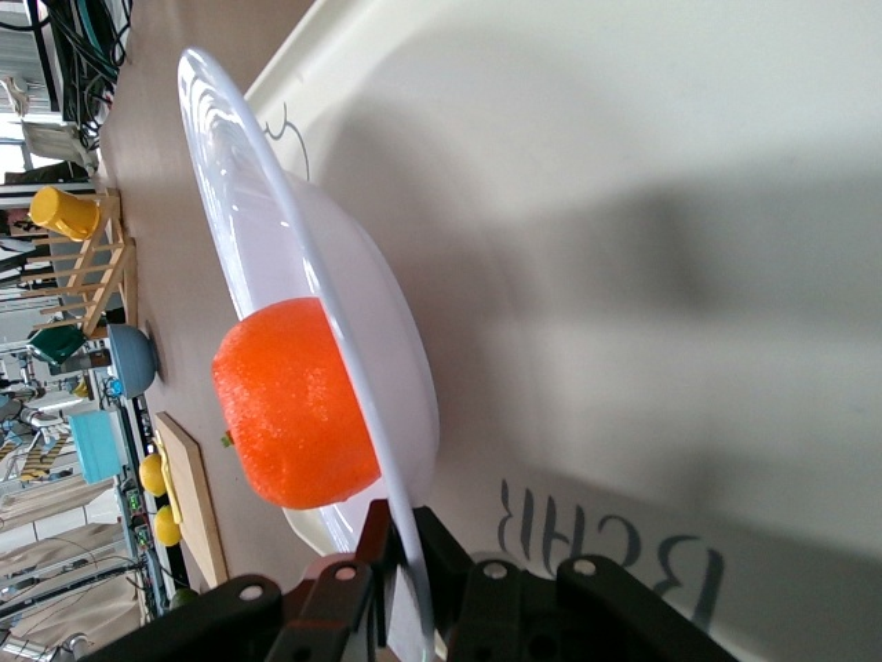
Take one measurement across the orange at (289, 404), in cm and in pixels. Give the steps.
Actual size ≈ 6.5 cm
Edge pixels: (256, 313), (325, 504)
Size in pixels = √((325 - 256)² + (504 - 313)²) = 203 px
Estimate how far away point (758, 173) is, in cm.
10.2
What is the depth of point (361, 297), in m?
0.130
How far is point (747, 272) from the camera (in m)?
0.107
